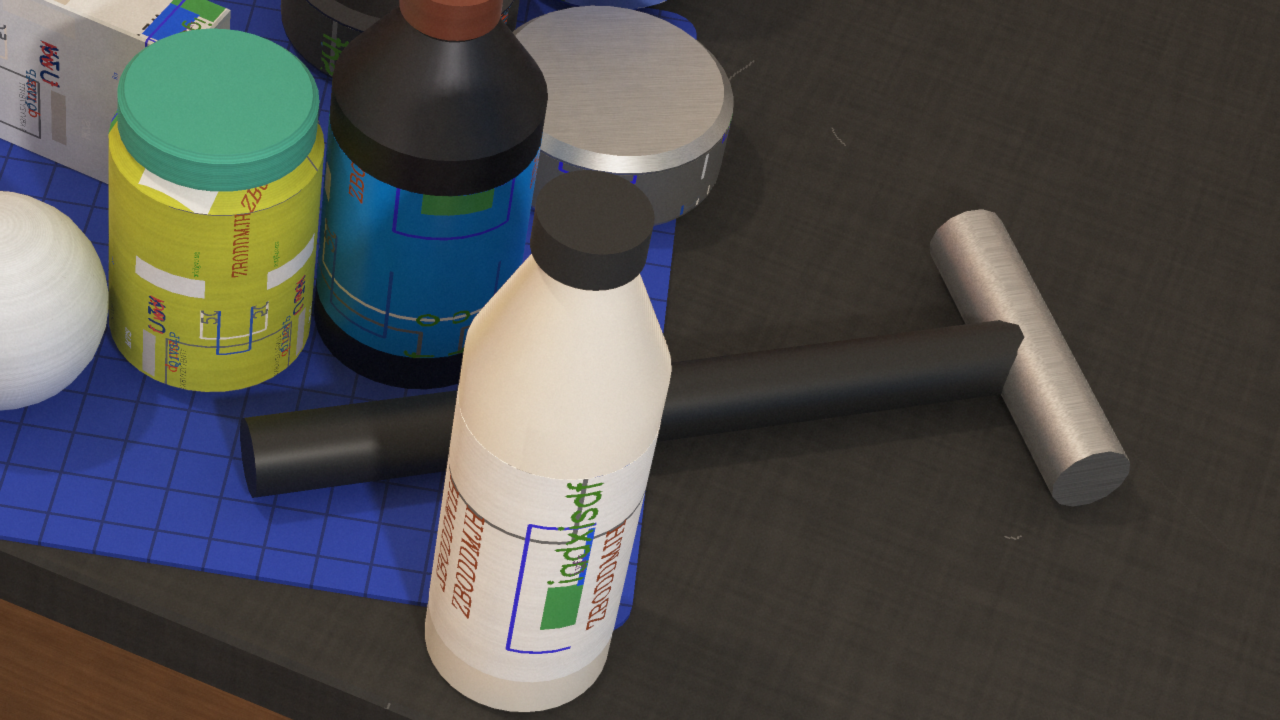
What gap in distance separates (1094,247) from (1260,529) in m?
0.131

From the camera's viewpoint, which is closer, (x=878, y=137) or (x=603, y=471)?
(x=603, y=471)

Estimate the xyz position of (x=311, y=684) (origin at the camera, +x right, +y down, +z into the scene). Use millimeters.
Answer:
(-96, 95, 787)

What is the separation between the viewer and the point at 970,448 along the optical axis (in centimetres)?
88.2

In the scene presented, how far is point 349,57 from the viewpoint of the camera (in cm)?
80.3

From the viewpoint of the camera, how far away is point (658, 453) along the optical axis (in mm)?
861

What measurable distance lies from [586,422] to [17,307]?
0.195 m

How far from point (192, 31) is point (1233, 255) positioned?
0.386 meters

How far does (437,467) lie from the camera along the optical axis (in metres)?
0.826

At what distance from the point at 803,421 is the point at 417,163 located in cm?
16.1

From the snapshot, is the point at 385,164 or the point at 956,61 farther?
the point at 956,61

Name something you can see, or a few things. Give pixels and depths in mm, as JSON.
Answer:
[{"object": "can", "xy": [630, 103], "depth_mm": 916}, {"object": "bottle", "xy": [424, 186], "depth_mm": 796}]

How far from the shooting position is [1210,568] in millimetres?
861

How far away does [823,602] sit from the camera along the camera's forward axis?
0.829 m

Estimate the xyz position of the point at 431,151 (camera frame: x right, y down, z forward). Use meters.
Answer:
(-0.061, -0.061, 0.787)

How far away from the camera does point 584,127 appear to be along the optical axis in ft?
2.969

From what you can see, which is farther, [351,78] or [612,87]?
[612,87]

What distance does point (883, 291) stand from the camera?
92.5cm
